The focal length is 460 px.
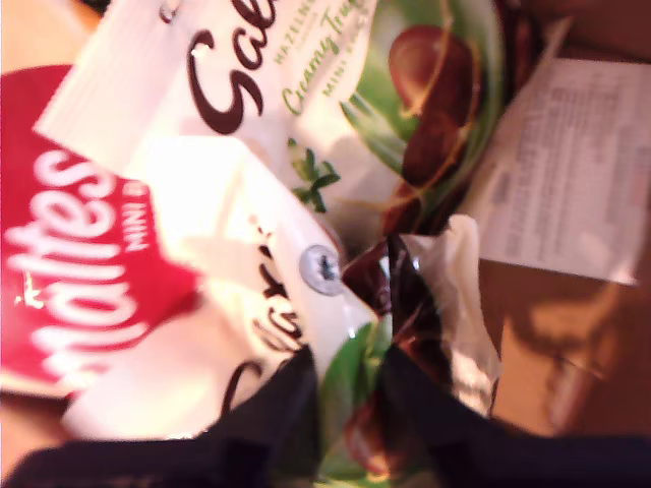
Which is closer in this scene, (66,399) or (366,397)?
(366,397)

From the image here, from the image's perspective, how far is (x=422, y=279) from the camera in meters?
0.130

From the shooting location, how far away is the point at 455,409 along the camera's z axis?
8.8cm

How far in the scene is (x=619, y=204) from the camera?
167 mm

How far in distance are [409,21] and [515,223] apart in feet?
0.270

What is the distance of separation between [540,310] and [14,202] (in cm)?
17.4

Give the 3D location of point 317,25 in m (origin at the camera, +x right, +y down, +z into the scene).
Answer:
(-0.004, -0.066, 0.136)

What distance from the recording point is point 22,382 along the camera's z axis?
138 mm

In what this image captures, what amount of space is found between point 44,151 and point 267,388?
93 millimetres

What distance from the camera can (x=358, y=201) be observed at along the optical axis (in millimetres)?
146

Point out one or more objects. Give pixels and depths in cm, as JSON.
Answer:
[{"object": "white bag", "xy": [356, 398], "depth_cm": 11.0}]

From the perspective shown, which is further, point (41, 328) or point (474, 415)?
point (41, 328)

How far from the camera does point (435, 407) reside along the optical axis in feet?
0.292

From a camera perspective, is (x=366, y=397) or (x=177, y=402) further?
(x=177, y=402)

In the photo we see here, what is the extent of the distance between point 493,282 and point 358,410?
88 millimetres

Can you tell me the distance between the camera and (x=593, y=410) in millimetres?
163

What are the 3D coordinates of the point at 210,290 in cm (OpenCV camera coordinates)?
(-3.9, 1.3, 14.7)

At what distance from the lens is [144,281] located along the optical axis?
0.489 ft
